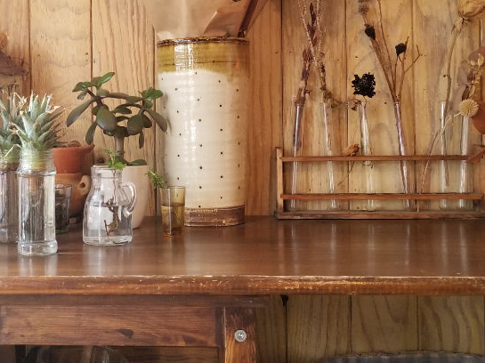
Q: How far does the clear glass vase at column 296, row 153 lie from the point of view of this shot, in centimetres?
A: roughly 158.1 centimetres
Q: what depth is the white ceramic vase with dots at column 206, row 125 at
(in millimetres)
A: roughly 1483 millimetres
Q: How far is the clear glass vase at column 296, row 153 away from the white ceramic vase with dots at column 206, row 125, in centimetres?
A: roughly 19.7 centimetres
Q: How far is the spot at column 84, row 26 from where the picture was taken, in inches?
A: roughly 63.7 inches
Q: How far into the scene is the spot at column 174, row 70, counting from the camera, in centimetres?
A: roughly 149.5 centimetres
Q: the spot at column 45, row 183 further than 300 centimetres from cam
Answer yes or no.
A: no
